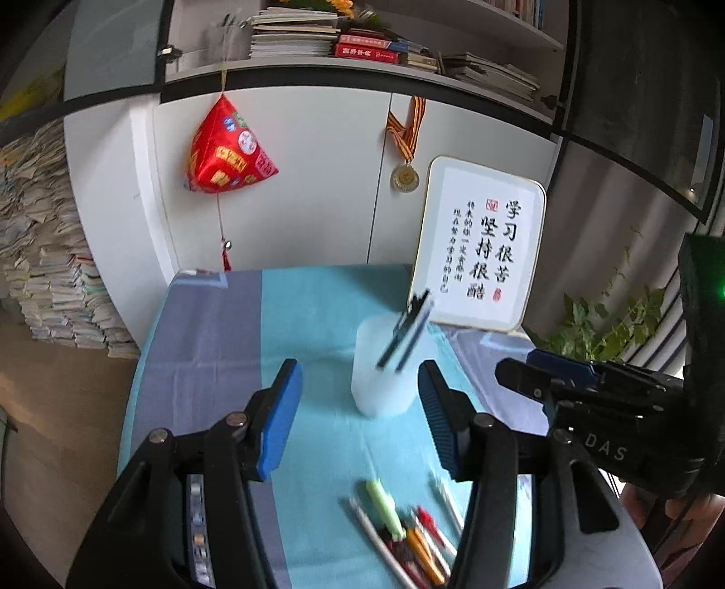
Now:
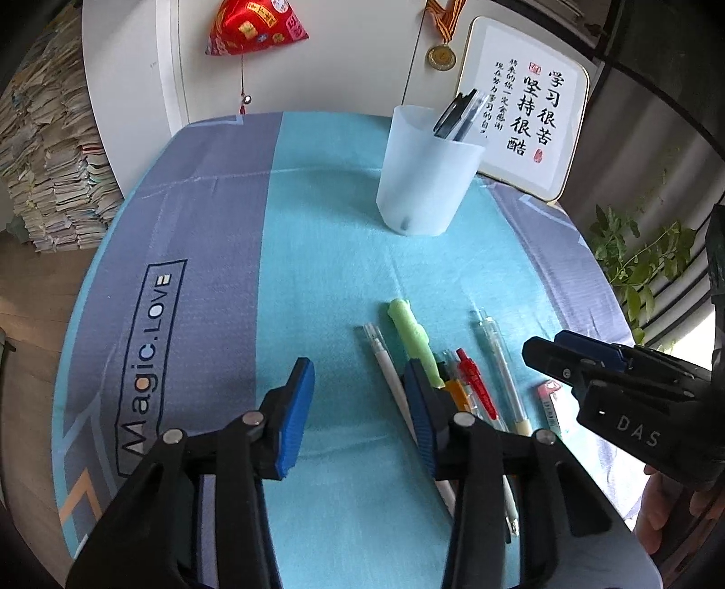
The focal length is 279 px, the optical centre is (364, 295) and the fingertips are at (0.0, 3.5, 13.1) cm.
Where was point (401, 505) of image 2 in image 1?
out of view
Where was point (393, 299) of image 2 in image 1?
[368, 478]
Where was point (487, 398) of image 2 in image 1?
[439, 537]
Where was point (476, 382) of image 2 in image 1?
[431, 527]
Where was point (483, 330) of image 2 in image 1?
[438, 489]
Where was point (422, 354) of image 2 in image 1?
[390, 518]
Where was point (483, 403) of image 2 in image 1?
[436, 540]
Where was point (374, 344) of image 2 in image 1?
[357, 511]
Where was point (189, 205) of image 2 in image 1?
[199, 394]
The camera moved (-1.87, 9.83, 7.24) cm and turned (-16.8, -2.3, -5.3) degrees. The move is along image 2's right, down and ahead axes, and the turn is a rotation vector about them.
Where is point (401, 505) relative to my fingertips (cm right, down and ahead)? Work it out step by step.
In image 1: out of view, so can't triangulate
Estimated depth ≈ 12.0 cm
Right of the camera ≈ 2.1 cm
Down from the camera ≈ 11.6 cm
Offset = (right, down, depth) - fingertips = (2.1, 11.6, 12.0) - (0.0, 3.5, 13.1) = (2.1, 8.1, -1.1) cm
Between the fingers? no
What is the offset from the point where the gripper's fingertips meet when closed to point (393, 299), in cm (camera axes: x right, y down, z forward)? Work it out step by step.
In image 1: (368, 478)
Lens distortion: too large to triangulate
Estimated depth ≈ 18.4 cm
Right of the camera = (x - centre x) × depth / focal length = (393 - 364) × 18.4 / 279 = 1.9 cm
Down from the camera = (y - centre y) × depth / focal length = (299 - 295) × 18.4 / 279 = 0.3 cm
Offset = (right, down, depth) - fingertips = (1.9, 0.3, 18.4) - (0.0, 3.5, 13.1) = (1.9, -3.2, 5.3) cm
Between the fingers? no
